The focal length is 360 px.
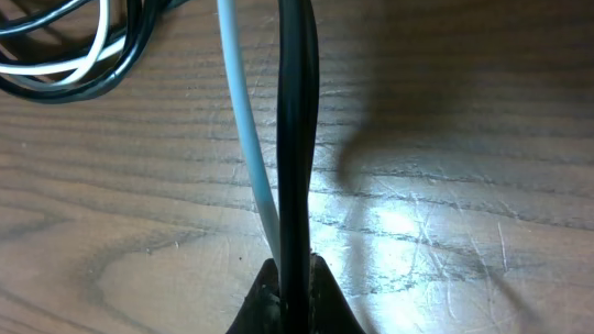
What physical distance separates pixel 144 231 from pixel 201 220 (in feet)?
0.103

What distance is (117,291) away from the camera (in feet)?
0.571

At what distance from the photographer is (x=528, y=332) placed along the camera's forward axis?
11.8cm

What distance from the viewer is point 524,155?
100 mm

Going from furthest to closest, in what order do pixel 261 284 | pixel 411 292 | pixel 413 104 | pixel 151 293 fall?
pixel 151 293 > pixel 411 292 > pixel 413 104 > pixel 261 284

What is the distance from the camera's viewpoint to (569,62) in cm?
9.0

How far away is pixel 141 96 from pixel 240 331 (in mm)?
100

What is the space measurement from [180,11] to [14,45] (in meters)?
0.079

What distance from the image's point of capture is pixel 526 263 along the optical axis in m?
0.111

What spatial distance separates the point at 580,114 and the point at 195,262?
0.141 metres

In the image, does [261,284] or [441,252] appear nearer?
[261,284]

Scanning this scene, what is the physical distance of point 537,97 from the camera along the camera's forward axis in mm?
95

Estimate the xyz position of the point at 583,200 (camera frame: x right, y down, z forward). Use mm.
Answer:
(79, 9, 100)

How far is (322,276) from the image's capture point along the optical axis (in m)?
0.084

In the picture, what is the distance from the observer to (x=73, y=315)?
194mm

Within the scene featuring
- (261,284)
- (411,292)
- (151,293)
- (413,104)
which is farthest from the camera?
(151,293)

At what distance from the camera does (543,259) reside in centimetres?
10.9

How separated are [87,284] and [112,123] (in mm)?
95

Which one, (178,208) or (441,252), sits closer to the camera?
(441,252)

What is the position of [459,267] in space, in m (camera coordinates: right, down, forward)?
(0.053, 0.033, 0.117)

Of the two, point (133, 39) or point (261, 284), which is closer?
point (261, 284)

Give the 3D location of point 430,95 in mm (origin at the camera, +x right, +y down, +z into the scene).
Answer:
(38, -20, 102)

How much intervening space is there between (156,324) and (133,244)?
4.6 centimetres
